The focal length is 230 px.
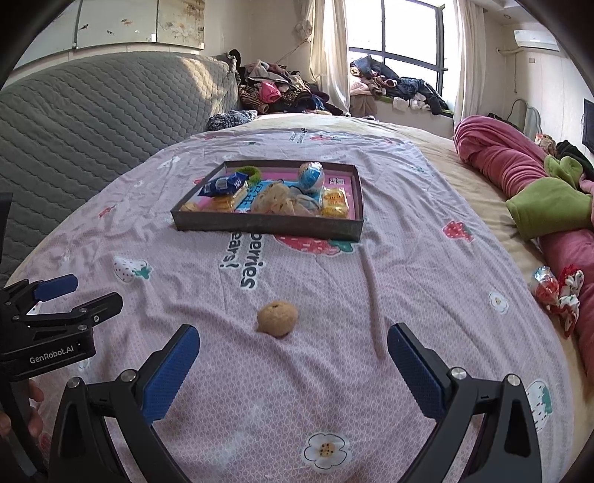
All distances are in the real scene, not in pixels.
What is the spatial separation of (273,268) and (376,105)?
2.774 meters

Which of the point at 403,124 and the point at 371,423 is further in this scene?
the point at 403,124

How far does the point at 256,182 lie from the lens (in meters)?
0.437

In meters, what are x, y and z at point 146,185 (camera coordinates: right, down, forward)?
(-0.388, -0.193, 0.481)

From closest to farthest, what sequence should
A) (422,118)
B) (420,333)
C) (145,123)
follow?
(420,333)
(145,123)
(422,118)

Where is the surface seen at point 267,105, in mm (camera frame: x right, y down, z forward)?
(-214, -1217, 1492)

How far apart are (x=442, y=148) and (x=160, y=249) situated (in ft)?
3.915

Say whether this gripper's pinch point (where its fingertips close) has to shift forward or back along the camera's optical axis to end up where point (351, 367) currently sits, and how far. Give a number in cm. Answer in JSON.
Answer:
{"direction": "forward", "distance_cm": 3.6}

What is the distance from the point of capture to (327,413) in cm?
13.8

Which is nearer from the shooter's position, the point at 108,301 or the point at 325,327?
the point at 108,301

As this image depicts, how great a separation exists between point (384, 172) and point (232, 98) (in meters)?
1.461

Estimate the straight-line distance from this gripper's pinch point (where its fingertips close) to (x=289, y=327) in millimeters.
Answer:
60

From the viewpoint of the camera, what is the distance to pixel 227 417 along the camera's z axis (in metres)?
0.130

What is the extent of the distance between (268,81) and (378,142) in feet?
4.564

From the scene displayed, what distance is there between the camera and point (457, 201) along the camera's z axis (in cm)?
39.7

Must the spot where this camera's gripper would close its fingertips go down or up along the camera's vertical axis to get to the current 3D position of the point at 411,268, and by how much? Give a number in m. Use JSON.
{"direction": "up", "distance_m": 0.026}

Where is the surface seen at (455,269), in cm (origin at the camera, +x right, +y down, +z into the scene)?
(21.0, 1.2, 24.5)

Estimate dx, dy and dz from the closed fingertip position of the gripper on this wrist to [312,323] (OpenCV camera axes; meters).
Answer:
(0.015, 0.021, 0.070)

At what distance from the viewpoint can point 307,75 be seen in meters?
1.884

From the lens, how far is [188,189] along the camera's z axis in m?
0.449

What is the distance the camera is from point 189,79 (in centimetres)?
86.9

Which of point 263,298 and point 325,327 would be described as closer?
point 325,327

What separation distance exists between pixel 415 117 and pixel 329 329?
9.650 ft

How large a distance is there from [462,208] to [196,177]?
61.0 cm

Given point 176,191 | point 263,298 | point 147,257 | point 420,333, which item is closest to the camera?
point 420,333

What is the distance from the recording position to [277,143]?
0.667 meters

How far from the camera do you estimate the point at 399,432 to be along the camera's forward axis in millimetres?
120
